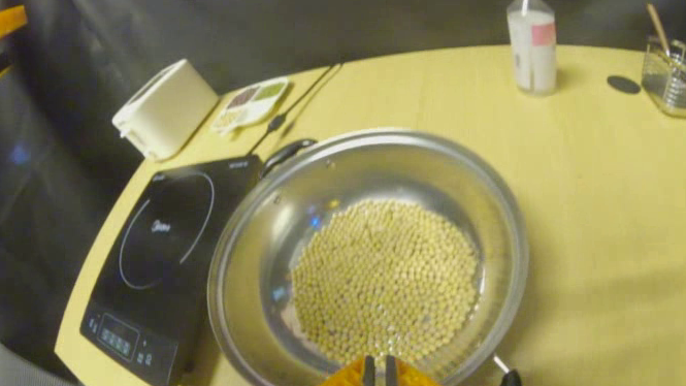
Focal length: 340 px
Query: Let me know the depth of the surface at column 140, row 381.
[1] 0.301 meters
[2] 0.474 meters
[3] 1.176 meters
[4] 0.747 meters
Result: 1
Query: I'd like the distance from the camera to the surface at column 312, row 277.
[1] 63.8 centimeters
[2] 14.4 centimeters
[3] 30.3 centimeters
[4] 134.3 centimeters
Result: 3
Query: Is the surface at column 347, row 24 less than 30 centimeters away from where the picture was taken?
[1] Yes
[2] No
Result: 2
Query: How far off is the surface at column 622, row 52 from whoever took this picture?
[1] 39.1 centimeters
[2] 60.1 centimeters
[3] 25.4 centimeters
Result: 1
